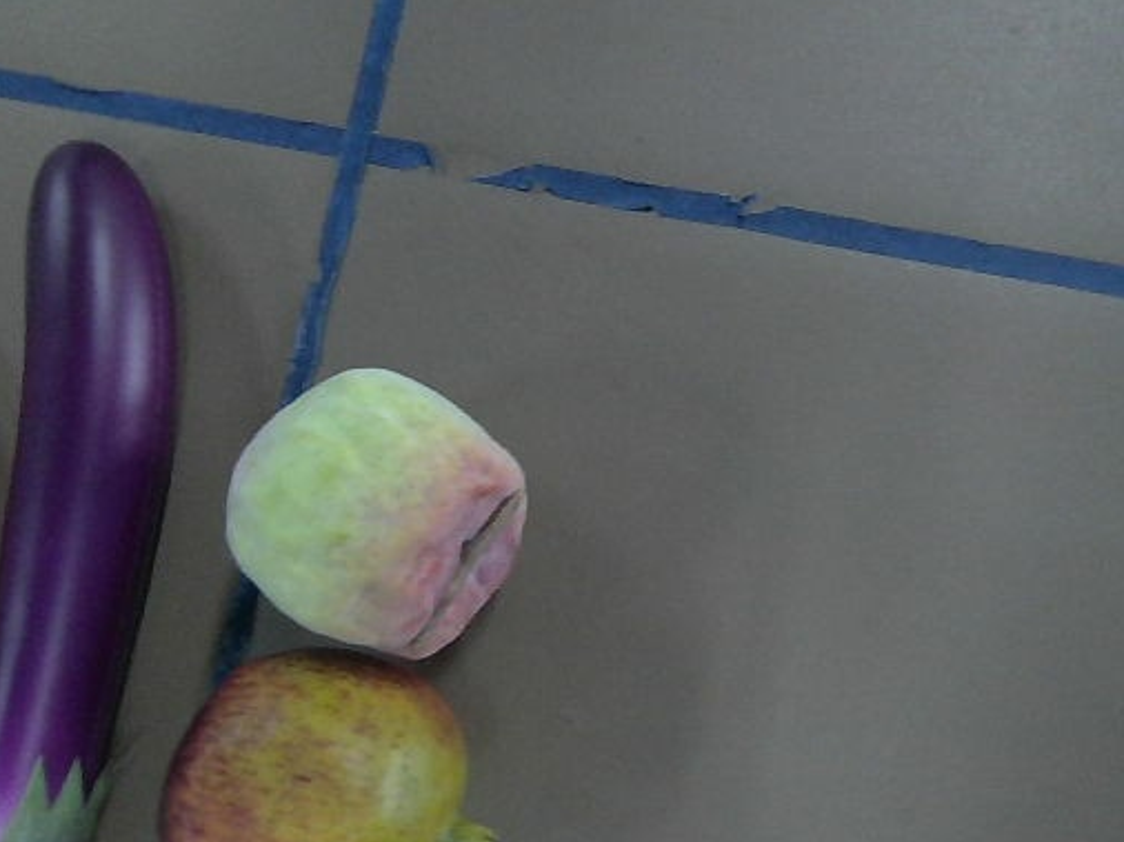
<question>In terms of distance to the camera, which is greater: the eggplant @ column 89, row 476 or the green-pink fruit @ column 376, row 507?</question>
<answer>the eggplant</answer>
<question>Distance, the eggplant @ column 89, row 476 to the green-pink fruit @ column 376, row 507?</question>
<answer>11.0 cm</answer>
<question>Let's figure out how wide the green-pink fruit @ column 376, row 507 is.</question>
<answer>7.8 cm</answer>
